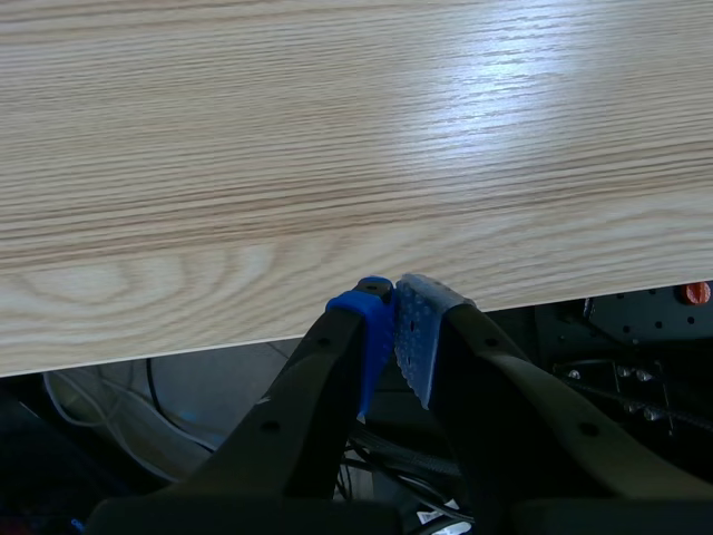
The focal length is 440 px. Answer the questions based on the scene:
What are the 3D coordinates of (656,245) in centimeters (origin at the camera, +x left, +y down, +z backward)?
(-11.3, -1.2, -16.4)

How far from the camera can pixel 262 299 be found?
0.156 m

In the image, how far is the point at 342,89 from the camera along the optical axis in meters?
0.165

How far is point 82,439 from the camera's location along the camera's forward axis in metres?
0.786

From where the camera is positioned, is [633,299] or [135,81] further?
[633,299]

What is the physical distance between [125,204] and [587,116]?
17.7 cm

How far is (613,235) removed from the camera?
0.164m

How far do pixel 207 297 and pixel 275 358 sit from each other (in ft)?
2.417

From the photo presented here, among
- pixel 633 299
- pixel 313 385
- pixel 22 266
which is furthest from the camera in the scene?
pixel 633 299

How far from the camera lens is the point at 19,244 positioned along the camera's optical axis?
0.154 meters

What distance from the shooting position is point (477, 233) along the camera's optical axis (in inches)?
6.37

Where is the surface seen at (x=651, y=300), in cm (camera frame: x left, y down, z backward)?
(-25.7, 2.1, -38.3)

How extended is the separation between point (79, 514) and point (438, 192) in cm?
85.5

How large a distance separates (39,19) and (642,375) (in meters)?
0.439

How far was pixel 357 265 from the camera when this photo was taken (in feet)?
0.521

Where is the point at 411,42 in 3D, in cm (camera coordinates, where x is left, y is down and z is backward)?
(-2.0, -9.0, -16.8)

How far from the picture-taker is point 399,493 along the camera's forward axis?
0.367 metres

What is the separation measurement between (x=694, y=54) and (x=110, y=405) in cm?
97.2

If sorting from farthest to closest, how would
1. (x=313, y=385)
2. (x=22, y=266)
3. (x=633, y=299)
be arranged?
(x=633, y=299)
(x=22, y=266)
(x=313, y=385)

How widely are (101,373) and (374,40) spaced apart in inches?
35.28

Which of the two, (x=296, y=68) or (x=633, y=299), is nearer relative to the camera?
(x=296, y=68)

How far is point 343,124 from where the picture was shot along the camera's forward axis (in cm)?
16.4

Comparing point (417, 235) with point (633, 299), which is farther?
point (633, 299)
